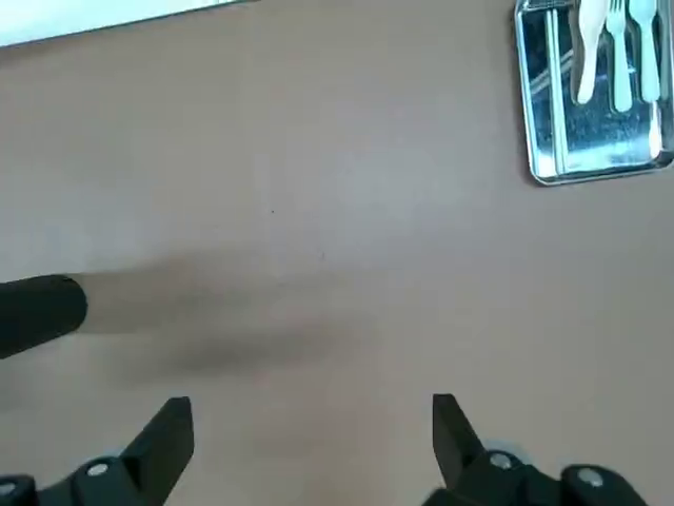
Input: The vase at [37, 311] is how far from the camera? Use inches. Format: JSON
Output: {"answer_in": 20.2}
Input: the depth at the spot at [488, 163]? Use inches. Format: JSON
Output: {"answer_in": 23.0}
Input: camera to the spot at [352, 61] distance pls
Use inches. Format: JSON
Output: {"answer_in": 22.9}
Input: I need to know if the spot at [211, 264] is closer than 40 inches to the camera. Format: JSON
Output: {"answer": true}
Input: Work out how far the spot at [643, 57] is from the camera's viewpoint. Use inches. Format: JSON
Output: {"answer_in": 22.1}
